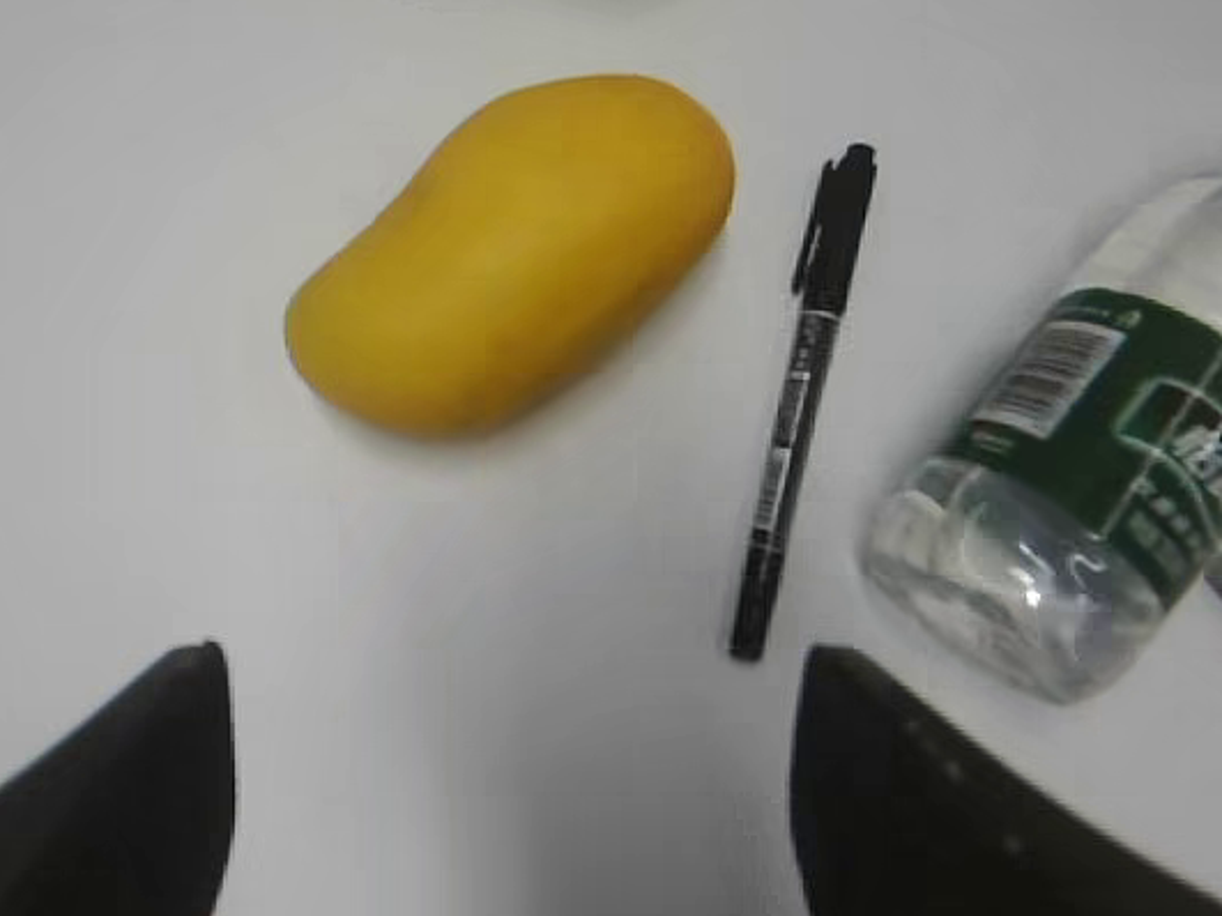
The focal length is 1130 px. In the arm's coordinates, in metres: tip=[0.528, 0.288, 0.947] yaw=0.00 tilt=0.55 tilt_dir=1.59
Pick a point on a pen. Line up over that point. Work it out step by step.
Pen: pixel (845, 187)
Going straight down, the gripper lands at: (504, 684)
Gap right in the image ≈ 0.089 m
Gap up in the image ≈ 0.128 m
Image right, in the arm's axes = (cos(yaw), sin(yaw)) = (cos(0.00), sin(0.00)) = (1.000, 0.000)
Image up, in the arm's axes = (-sin(yaw), cos(yaw)) = (0.000, 1.000)
Move = gap right · image right + gap up · image up = 0.089 · (1.000, 0.000) + 0.128 · (0.000, 1.000) = (0.089, 0.128) m
Target = tip + move = (0.528, 0.288) + (0.089, 0.128) = (0.617, 0.416) m
Distance to move = √(0.089² + 0.128²) = 0.156 m
Already lined up (within 0.02 m)? 0.156 ≥ 0.02, so no
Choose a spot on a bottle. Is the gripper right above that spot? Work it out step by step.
Bottle: pixel (1041, 544)
Going straight down, the gripper lands at: (504, 684)
Gap right in the image ≈ 0.112 m
Gap up in the image ≈ 0.032 m
Image right, in the arm's axes = (cos(yaw), sin(yaw)) = (cos(0.00), sin(0.00)) = (1.000, 0.000)
Image up, in the arm's axes = (-sin(yaw), cos(yaw)) = (0.000, 1.000)
Move = gap right · image right + gap up · image up = 0.112 · (1.000, 0.000) + 0.032 · (0.000, 1.000) = (0.112, 0.032) m
Target = tip + move = (0.528, 0.288) + (0.112, 0.032) = (0.640, 0.320) m
Distance to move = √(0.112² + 0.032²) = 0.116 m
Lined up (within 0.02 m)? 0.116 ≥ 0.02, so no
